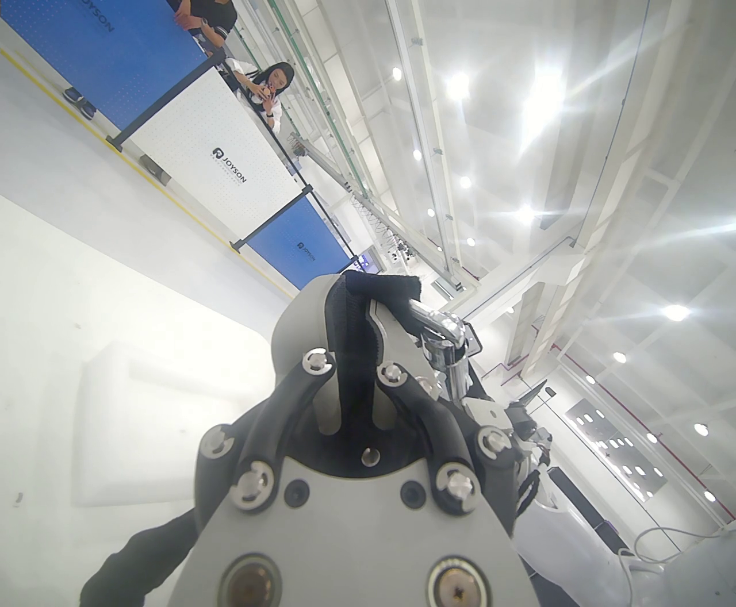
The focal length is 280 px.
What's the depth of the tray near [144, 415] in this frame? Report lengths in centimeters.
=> Close to 31.2 cm.
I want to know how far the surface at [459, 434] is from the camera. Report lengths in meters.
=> Maybe 0.073 m.
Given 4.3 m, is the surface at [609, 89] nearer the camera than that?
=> yes
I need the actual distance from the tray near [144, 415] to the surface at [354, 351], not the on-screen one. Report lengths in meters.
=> ~0.329 m
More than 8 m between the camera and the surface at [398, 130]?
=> no
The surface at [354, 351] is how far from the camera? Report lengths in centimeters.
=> Close to 12.7 cm.
